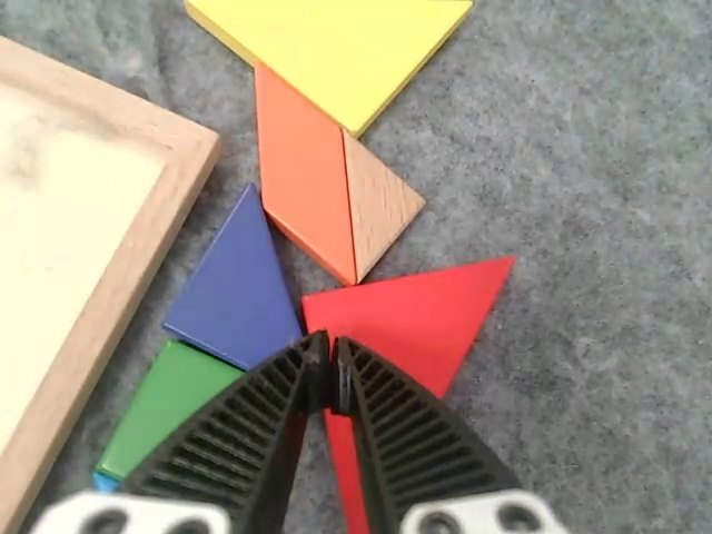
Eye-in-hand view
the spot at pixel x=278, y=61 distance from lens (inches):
6.2
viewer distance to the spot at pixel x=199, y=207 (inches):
6.0
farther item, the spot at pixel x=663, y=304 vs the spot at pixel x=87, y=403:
spot at pixel x=663, y=304
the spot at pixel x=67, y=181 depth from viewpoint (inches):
5.6
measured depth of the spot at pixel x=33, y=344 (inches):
5.2
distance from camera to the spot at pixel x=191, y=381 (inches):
5.1
